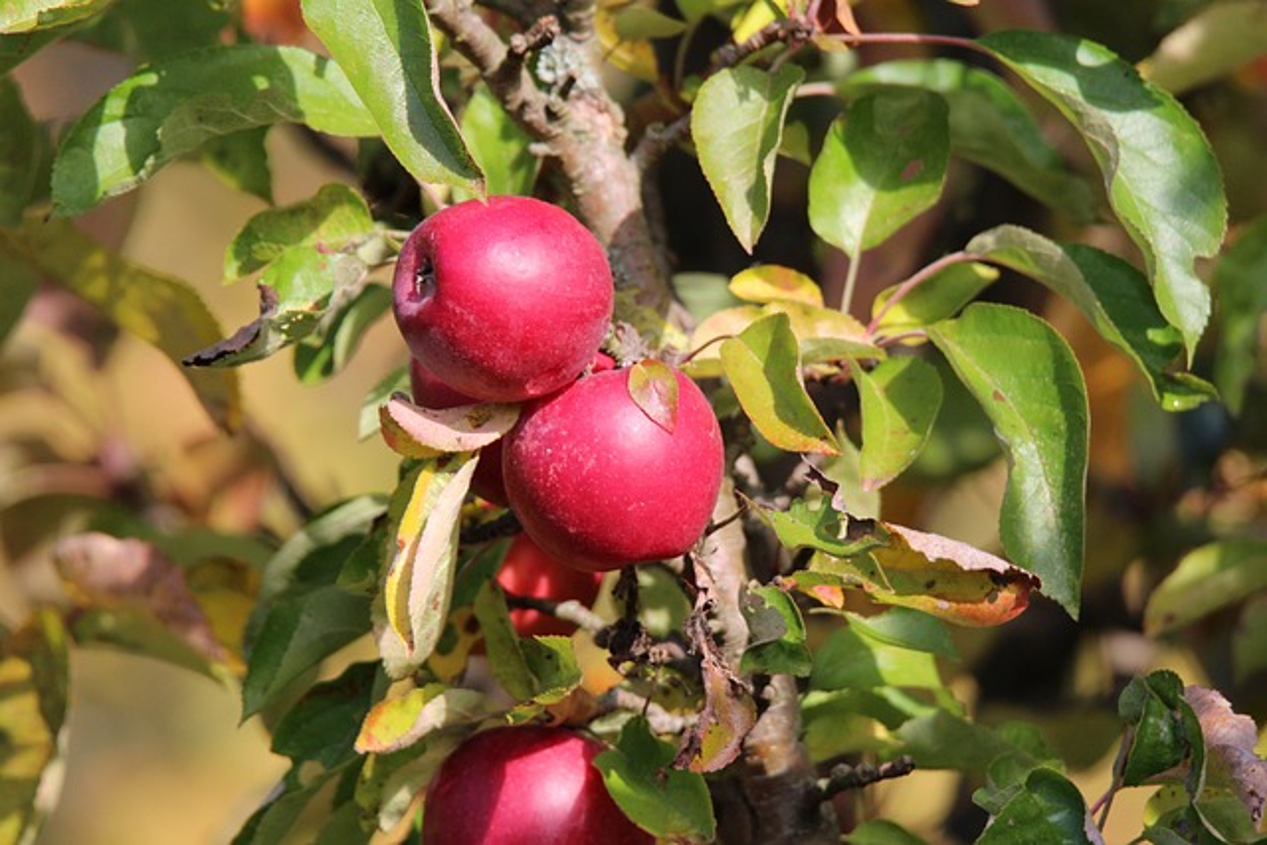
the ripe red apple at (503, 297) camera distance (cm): 74.5
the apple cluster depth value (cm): 77.8
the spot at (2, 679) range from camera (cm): 105.0
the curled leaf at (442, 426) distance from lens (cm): 77.0
